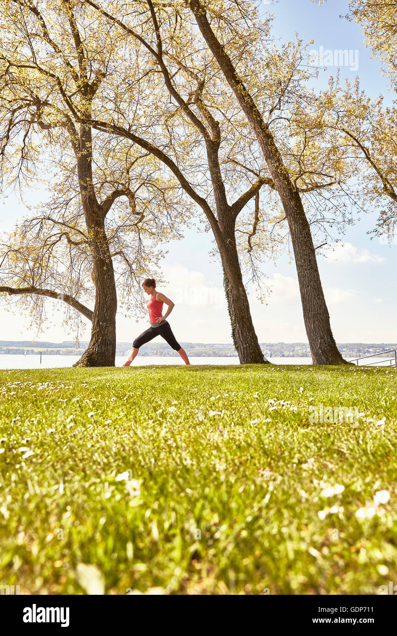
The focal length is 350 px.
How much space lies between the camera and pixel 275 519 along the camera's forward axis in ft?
4.91

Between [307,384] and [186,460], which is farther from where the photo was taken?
[307,384]

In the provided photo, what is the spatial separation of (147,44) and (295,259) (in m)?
9.36

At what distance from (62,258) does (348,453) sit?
59.2 ft

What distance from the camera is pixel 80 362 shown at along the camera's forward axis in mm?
14797

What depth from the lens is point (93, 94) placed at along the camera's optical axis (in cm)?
1301

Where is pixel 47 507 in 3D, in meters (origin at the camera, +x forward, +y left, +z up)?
(1.69, 0.74, -0.93)

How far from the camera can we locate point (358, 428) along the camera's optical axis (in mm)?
3121

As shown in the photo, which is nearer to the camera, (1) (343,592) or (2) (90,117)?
(1) (343,592)

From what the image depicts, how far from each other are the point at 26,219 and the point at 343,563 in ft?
60.4

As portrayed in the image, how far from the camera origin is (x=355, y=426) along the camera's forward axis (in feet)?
10.4

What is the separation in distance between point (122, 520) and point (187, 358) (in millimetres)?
11587

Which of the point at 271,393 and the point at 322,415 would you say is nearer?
the point at 322,415

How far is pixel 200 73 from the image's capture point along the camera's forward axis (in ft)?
46.4

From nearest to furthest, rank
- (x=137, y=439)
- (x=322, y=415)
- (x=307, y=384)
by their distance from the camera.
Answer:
(x=137, y=439) < (x=322, y=415) < (x=307, y=384)

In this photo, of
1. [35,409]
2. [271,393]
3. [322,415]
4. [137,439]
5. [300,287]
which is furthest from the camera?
[300,287]

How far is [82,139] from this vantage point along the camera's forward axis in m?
15.9

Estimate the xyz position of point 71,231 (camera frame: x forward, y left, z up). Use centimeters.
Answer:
(1795, 658, 451)

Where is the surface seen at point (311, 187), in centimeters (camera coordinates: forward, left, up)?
(1544, -504, 584)

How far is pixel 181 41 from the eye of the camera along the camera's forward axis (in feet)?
42.8

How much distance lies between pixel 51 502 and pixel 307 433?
1985mm

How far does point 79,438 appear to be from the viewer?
290 centimetres

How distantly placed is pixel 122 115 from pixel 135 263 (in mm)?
7389
